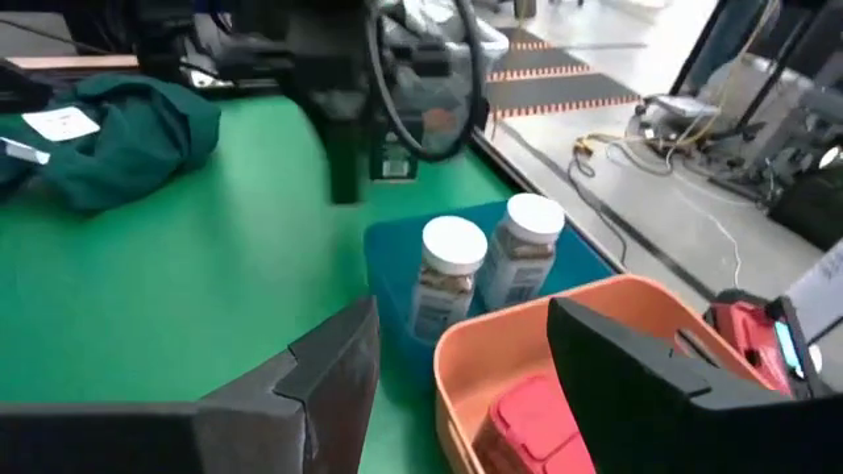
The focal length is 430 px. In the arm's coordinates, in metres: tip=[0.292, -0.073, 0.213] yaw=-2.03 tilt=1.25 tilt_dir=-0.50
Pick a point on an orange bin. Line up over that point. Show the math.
Orange bin: pixel (507, 345)
Spot straight below the gripper: below the image
Error right in the image: about 0.069 m
Error up in the image: about 0.120 m
Image right, in the arm's axes = (cos(yaw), sin(yaw)) = (cos(-2.03), sin(-2.03)) = (-0.443, -0.896)
Image up, in the arm's axes = (-sin(yaw), cos(yaw)) = (0.896, -0.443)
Move = error right * image right + error up * image up = 0.069 * (-0.443, -0.896) + 0.120 * (0.896, -0.443) = (0.077, -0.115) m
Target = tip + move = (0.292, -0.073) + (0.077, -0.115) = (0.369, -0.188) m
Length of the move = sqrt(0.077^2 + (-0.115)^2) = 0.138 m
Lined up to begin with (within 0.02 m)? 0.138 >= 0.02, so no
